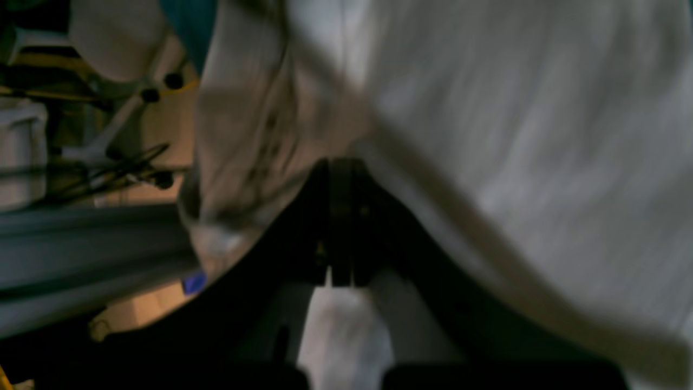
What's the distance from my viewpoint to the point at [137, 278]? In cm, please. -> Somewhere near 19.6 centimetres.
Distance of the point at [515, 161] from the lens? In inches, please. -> Close to 4.0 inches.
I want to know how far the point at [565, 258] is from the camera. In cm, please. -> The point at [565, 258] sits about 9.6 centimetres away.
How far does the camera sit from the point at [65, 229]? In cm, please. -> That's 18.3 centimetres.
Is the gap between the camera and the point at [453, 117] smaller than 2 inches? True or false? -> False.
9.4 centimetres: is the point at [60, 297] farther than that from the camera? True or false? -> True.
